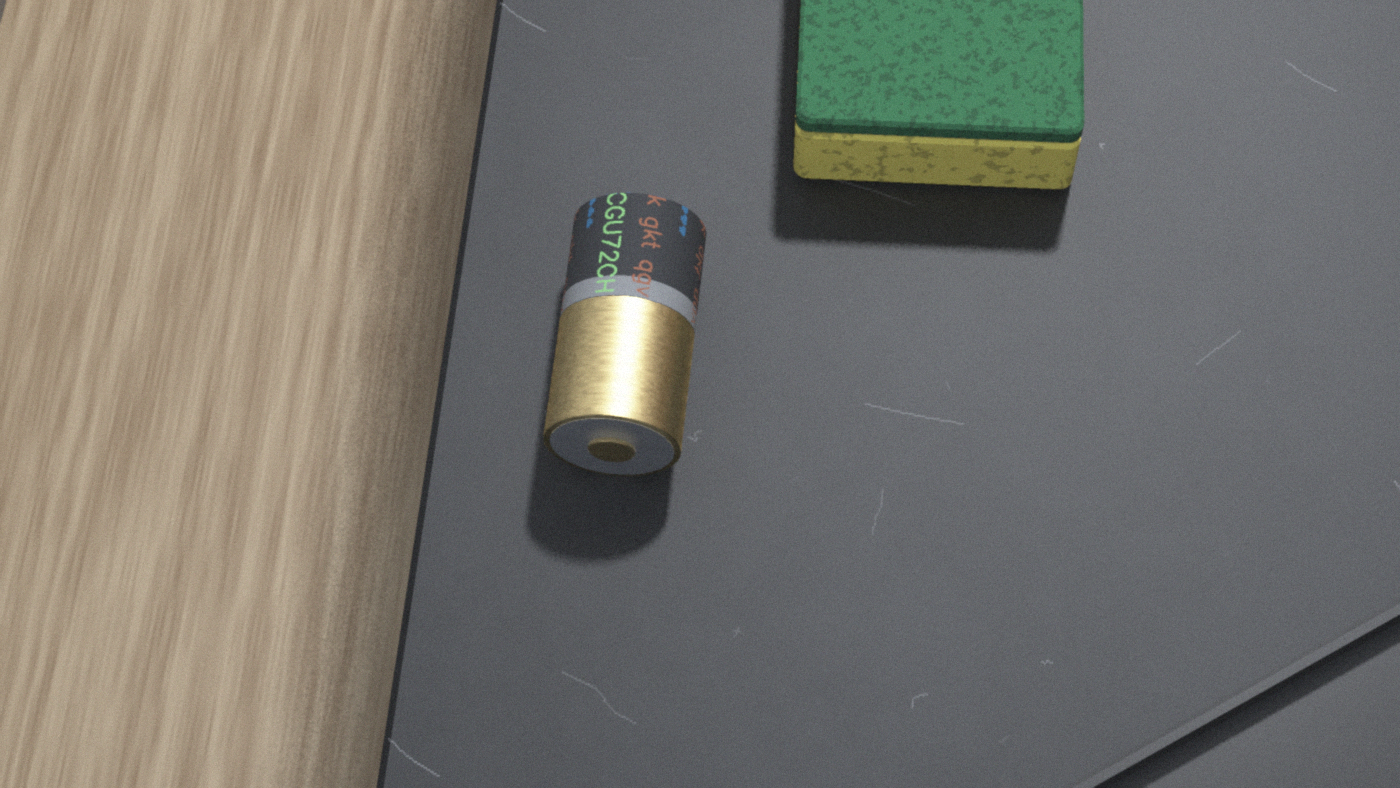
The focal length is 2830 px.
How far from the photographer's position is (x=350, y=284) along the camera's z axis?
142.3 centimetres

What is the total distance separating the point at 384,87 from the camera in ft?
4.84

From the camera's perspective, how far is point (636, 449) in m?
0.67

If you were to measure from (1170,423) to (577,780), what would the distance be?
17.0cm

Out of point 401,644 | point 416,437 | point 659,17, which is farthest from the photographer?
point 416,437

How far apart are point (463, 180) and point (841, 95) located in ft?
2.51

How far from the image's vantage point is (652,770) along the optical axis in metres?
0.65

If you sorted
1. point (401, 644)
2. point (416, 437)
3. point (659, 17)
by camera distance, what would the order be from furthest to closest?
1. point (416, 437)
2. point (659, 17)
3. point (401, 644)

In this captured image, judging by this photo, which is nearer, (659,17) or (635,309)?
(635,309)

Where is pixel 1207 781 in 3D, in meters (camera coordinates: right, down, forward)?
(0.116, 0.089, 0.648)

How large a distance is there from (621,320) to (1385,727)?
0.20 metres

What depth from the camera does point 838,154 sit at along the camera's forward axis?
71.2 cm

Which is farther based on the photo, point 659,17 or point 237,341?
point 237,341

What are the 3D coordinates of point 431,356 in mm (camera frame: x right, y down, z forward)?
(-133, -19, 1404)

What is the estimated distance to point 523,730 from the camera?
65.8cm

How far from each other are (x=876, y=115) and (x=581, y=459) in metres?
0.11

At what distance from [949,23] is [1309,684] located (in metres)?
0.19

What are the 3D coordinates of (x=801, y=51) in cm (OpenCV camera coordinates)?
(2.5, -8.6, 70.9)

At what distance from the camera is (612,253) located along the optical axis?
26.70 inches

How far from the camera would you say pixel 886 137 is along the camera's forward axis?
705 millimetres

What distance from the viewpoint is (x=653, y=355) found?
0.67m

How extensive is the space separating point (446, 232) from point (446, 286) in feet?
0.10
